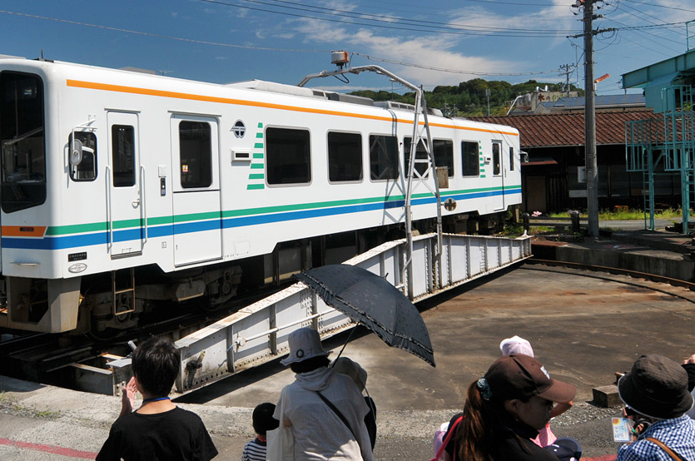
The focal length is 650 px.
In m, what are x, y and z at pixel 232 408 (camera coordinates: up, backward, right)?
(-1.79, -6.66, -1.18)

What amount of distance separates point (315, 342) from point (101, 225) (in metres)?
4.91

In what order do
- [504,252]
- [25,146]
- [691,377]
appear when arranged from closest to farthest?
[691,377]
[25,146]
[504,252]

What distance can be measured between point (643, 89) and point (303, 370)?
2292cm

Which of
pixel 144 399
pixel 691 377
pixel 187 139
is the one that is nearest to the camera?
pixel 144 399

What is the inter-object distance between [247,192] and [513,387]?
23.7 feet

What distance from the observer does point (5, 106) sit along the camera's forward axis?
703 cm

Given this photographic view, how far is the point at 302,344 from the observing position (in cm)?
310

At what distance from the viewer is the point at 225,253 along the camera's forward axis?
899 cm

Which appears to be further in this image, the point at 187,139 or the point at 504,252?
the point at 504,252

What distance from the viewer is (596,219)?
68.2 ft

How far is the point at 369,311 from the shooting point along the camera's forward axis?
129 inches

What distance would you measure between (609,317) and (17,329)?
9.90 m

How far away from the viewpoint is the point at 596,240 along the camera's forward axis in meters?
20.8

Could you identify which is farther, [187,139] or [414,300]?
[414,300]

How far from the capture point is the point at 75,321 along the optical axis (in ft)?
23.6

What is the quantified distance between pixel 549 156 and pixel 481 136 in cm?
1604

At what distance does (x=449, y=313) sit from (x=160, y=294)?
6.11m

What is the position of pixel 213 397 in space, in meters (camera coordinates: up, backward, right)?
(-1.87, -7.37, -1.53)

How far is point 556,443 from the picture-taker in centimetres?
337

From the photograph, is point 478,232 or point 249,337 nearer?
point 249,337

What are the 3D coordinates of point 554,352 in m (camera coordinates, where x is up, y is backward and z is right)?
(-1.74, -9.87, 2.98)

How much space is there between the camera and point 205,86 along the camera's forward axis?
8669 mm
